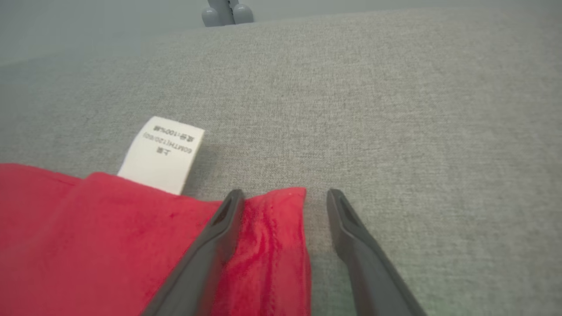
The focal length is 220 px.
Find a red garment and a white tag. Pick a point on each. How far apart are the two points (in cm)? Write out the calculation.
Red garment: pixel (98, 231), depth ≈ 9.2 cm
White tag: pixel (164, 146), depth ≈ 9.4 cm
Offset across the image ≈ 4.7 cm
Depth offset = 9.4 − 9.2 = 0.2 cm
Total distance = √(offset across the image² + depth offset²) = √(4.7² + 0.2²) = 4.7 cm
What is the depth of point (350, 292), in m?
0.079
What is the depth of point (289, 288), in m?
0.077
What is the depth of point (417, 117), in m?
0.111
